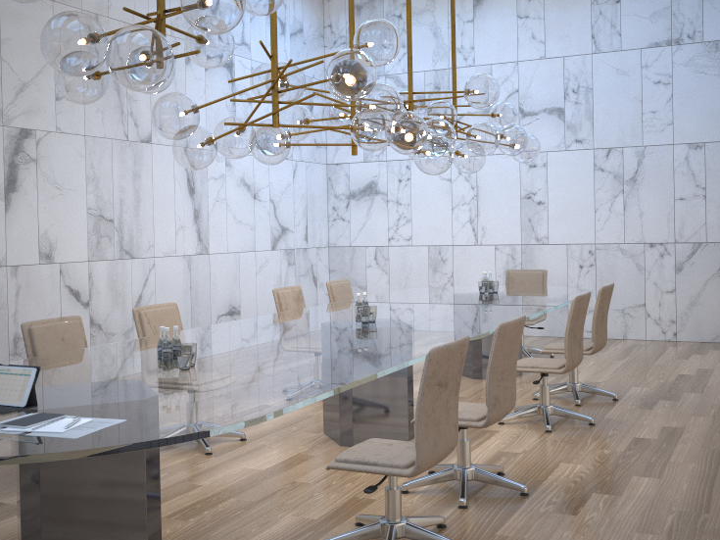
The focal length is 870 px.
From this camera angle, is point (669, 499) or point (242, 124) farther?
point (242, 124)

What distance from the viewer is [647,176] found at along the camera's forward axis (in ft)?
36.3

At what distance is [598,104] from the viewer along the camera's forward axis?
11273 mm

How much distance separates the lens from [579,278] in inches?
453

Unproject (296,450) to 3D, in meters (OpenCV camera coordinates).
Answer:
(-0.44, 1.24, 6.05)

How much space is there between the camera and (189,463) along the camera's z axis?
5792mm

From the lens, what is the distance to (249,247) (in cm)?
1126

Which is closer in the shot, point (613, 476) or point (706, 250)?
point (613, 476)

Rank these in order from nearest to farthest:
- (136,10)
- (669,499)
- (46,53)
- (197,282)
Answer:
(46,53) → (669,499) → (136,10) → (197,282)

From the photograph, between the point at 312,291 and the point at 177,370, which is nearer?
the point at 177,370

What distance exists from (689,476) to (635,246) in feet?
20.9

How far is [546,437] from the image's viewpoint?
6225mm

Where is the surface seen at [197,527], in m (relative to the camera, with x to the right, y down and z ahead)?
(-0.84, 1.32, 4.53)

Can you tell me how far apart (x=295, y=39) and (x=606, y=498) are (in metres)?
9.01

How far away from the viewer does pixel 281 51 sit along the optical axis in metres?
12.0

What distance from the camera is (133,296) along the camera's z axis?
9.31 m

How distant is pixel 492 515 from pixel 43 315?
5.21 metres

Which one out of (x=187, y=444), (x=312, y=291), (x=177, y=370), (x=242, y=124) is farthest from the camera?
(x=312, y=291)

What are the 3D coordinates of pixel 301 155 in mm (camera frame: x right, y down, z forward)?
(-842, -1646, 12433)

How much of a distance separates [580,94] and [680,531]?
8.07 meters

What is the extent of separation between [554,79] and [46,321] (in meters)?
8.08

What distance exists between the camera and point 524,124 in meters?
11.7

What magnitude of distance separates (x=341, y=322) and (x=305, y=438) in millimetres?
881
